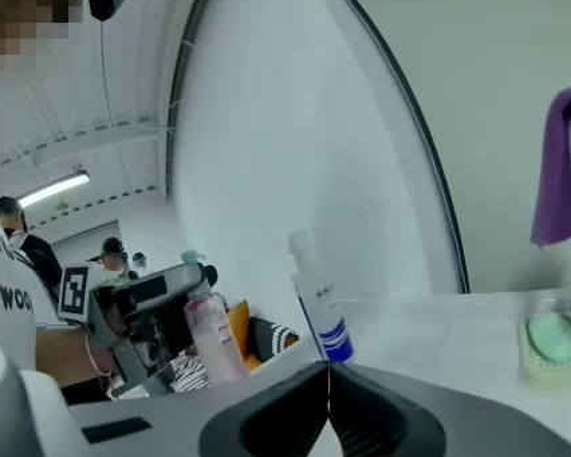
- Let me know the depth of the held bottle. Measure in m. Digits only.
= 0.196
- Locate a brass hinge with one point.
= Not in view.
- What is the depth value of point x=417, y=157 (m)? Digits only.
= 0.368
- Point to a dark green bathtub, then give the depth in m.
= Dark green bathtub not visible.
